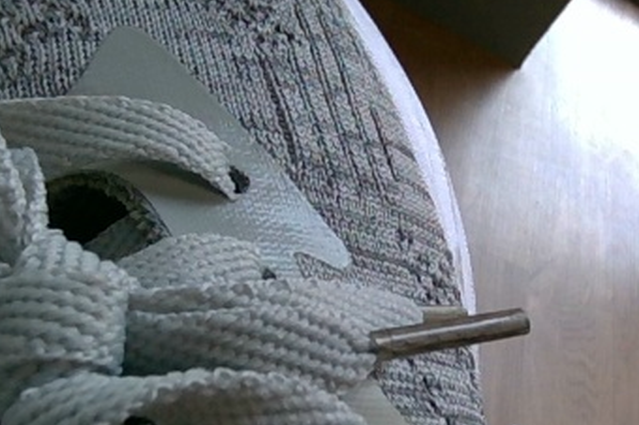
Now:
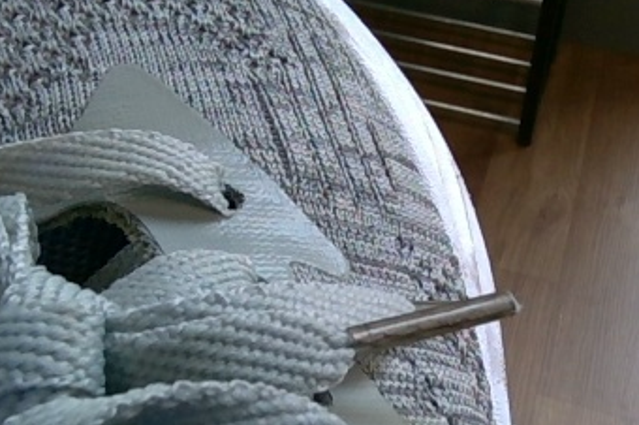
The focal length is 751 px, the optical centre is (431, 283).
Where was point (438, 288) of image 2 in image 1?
moved
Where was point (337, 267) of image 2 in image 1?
moved
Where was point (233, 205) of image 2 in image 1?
moved
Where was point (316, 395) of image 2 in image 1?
moved
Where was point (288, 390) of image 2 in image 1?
moved
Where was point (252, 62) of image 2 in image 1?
moved
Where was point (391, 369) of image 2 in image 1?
moved
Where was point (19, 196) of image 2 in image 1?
moved
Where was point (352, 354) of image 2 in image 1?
moved
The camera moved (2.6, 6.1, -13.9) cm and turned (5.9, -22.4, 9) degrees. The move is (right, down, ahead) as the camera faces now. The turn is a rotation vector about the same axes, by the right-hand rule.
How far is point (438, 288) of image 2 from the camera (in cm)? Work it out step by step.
Match in image 1: it moved, so can't triangulate
Depth ≈ 9.9 cm
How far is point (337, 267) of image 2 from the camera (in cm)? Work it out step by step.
Match in image 1: it moved, so can't triangulate
Depth ≈ 9.2 cm
